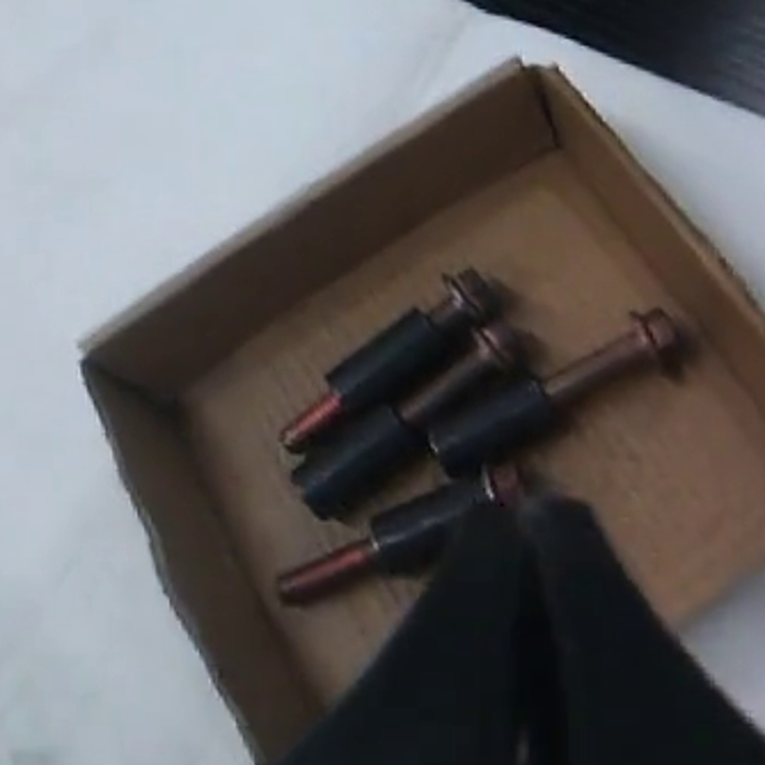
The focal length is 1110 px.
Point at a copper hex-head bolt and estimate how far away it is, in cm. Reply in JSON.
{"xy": [404, 351], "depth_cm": 31.3}
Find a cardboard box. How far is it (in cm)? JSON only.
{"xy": [704, 470], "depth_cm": 30.0}
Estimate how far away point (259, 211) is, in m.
0.362
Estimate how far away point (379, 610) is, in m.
0.305
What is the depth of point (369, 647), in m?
0.302
